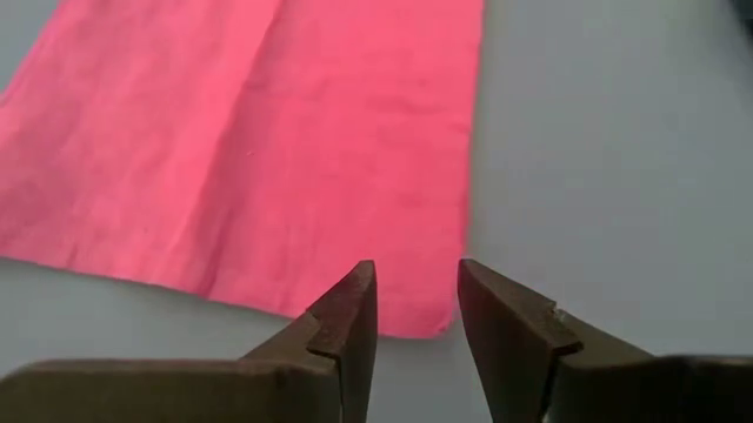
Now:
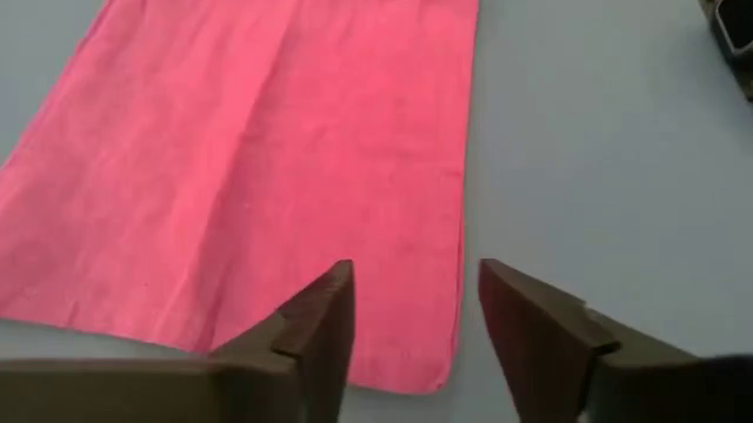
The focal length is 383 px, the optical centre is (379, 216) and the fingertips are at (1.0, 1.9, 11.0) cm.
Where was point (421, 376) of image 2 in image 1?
[424, 321]
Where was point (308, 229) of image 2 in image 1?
[312, 179]
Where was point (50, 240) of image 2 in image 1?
[46, 181]
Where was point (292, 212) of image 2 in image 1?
[296, 161]
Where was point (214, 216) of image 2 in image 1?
[216, 162]
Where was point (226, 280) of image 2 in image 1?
[228, 227]
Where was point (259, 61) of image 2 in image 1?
[263, 7]
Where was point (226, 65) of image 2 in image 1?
[229, 9]
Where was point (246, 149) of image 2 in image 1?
[249, 96]
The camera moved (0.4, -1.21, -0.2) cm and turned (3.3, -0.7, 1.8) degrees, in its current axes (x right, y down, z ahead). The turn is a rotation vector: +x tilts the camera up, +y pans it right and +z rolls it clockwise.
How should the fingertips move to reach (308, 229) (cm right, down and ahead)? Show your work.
In image 1: (312, 179)
Lens distortion: small
With the camera's turn undone = (312, 179) rotated by (-3.3, 0.7, -1.8) degrees = (316, 203)
Disparity in y = 203 - 229 = -26 px
Pixels from centre = 203 - 216 = -13 px
Depth = (focal length * move down - pixels from centre * move ahead) / disparity = (383 * (-1.21) - (-13) * (-0.2)) / (-26) = (-463.43 - 2.6) / (-26) = -466.03 / (-26) = 17.9 cm
Right of the camera = (x - centre x) * depth / focal length = (308 - 379) * 17.9 / 383 = -3.3 cm
Down from the camera = (y - centre y) * depth / focal length = (229 - 216) * 17.9 / 383 = 0.6 cm
From the fingertips = (right, down, depth) - fingertips = (-3.3, 0.6, 17.9) - (1.0, 1.9, 11.0) = (-4.3, -1.3, 6.9) cm
Would closing now pinch that exact spot? no
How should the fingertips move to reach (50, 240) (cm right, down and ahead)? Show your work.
In image 1: (46, 181)
Lens distortion: small
With the camera's turn undone = (46, 181) rotated by (-3.3, 0.7, -1.8) degrees = (54, 214)
Disparity in y = 214 - 240 = -26 px
Pixels from centre = 214 - 216 = -2 px
Depth = (focal length * move down - pixels from centre * move ahead) / disparity = (383 * (-1.21) - (-2) * (-0.2)) / (-26) = (-463.43 - 0.4) / (-26) = -463.83 / (-26) = 17.8 cm
Right of the camera ≈ -15.6 cm
Down from the camera ≈ 1.1 cm
From the fingertips = (right, down, depth) - fingertips = (-15.6, 1.1, 17.8) - (1.0, 1.9, 11.0) = (-16.6, -0.8, 6.8) cm
Would closing now pinch that exact spot? no
